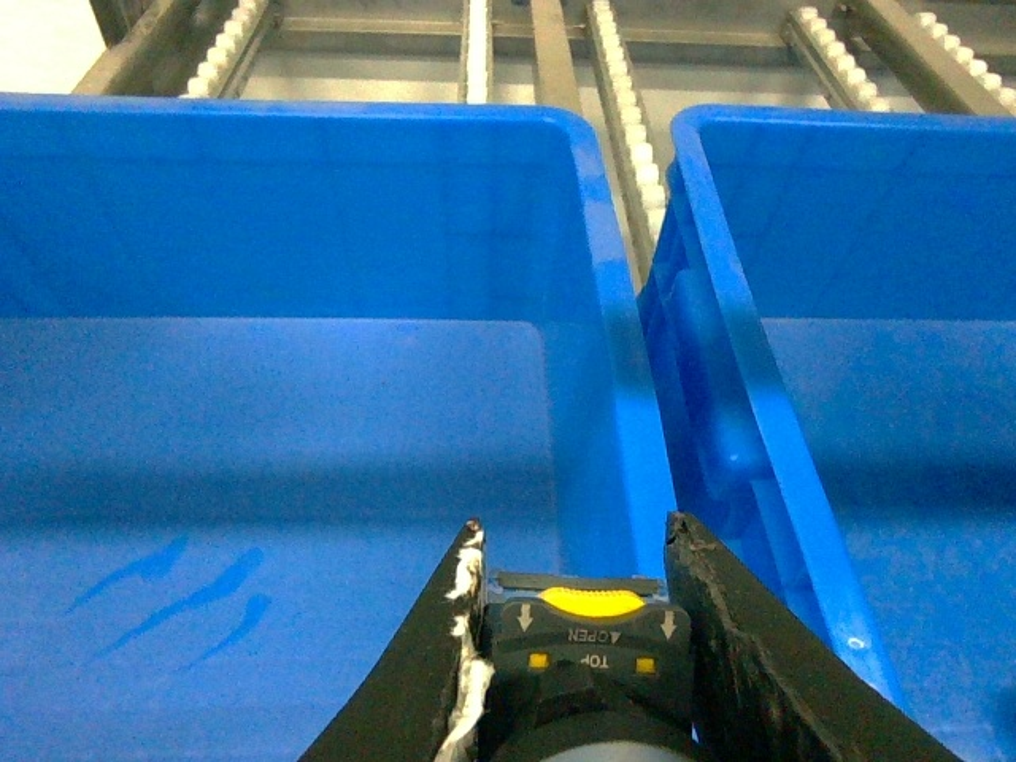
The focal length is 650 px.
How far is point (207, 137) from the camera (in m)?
0.340
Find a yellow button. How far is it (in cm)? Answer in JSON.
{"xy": [591, 600], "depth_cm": 8.8}
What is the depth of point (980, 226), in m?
0.413
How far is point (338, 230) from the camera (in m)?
0.392
